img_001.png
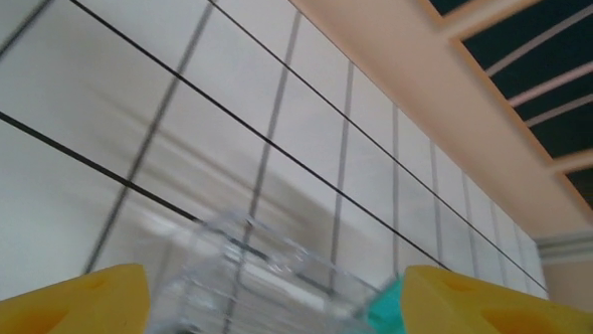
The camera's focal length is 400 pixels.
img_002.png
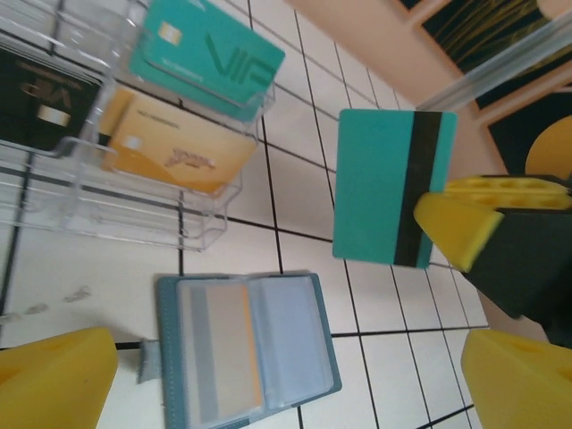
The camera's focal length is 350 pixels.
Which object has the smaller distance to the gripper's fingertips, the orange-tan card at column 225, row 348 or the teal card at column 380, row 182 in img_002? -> teal card
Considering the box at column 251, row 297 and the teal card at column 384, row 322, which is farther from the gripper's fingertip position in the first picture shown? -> box
